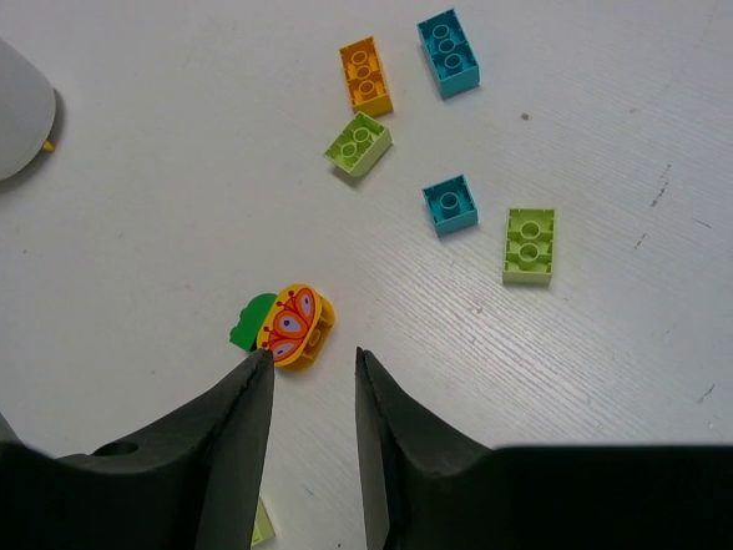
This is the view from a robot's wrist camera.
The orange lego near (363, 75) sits 413 millimetres from the camera.
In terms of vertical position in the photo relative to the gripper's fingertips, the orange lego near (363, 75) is further up.
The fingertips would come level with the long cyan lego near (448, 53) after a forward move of 318 millimetres.
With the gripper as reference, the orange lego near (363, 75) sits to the right.
